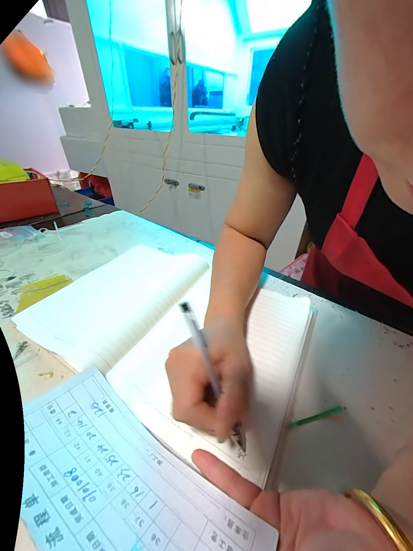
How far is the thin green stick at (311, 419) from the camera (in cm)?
22.1
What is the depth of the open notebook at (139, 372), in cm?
31.7
